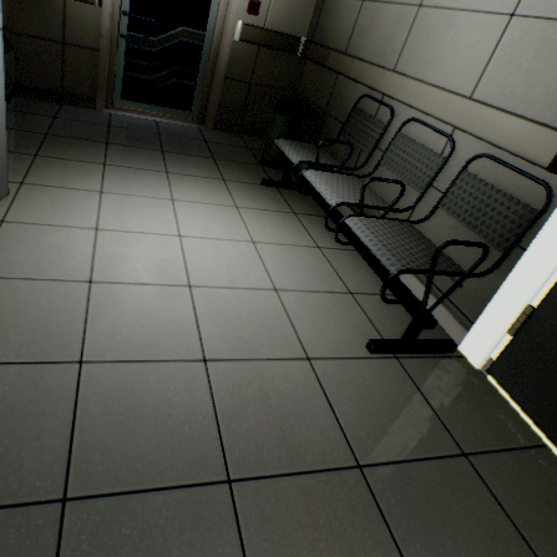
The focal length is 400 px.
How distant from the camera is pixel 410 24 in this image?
2.79m

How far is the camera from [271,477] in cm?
144

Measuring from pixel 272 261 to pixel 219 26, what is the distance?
303 centimetres

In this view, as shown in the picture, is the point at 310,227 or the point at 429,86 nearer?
the point at 429,86

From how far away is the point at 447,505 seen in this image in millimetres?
1596

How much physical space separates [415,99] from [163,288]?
2.08 meters

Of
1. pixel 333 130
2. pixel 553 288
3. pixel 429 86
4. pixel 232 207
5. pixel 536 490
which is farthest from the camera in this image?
pixel 333 130

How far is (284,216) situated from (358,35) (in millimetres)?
1761

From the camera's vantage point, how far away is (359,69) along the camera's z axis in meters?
3.25

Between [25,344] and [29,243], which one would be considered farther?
[29,243]

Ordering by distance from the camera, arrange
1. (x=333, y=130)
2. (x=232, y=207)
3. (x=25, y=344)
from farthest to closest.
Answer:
1. (x=333, y=130)
2. (x=232, y=207)
3. (x=25, y=344)

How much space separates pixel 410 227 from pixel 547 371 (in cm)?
93

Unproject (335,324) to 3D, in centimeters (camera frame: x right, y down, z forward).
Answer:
(29, 23, 223)

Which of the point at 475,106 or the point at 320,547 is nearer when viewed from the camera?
the point at 320,547

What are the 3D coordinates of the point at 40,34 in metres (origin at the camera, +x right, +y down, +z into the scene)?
(-2.32, -2.38, 3.41)

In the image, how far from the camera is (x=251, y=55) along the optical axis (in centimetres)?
417

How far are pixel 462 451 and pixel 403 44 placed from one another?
263 centimetres

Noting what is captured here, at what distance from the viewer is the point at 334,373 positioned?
6.35ft

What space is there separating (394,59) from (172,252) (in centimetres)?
221

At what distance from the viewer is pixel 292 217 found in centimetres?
317

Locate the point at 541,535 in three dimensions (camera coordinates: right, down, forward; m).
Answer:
(0.90, 0.88, 1.63)

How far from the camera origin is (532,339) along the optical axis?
6.67 ft

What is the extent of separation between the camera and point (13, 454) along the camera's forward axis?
3.98 ft
